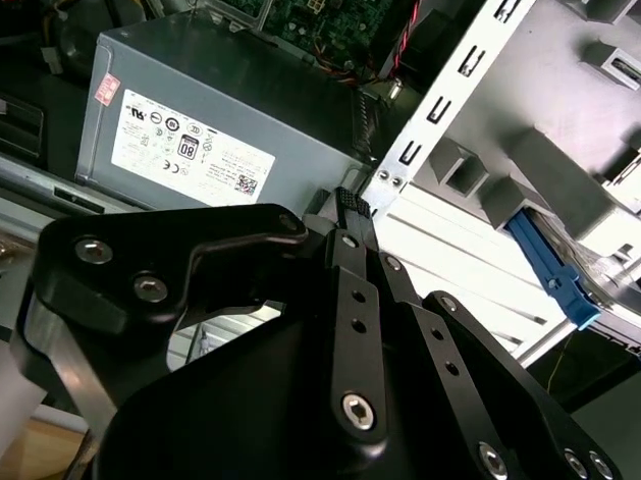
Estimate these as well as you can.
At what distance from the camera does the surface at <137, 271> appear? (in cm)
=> The depth is 7 cm.
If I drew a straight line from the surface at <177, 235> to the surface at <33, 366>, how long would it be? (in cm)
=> About 4 cm, straight-line.
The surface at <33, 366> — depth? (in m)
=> Looks like 0.08 m.
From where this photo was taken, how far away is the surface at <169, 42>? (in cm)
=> The camera is 21 cm from the surface at <169, 42>.
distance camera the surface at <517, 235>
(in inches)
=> Roughly 13 in.
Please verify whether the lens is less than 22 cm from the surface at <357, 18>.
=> no
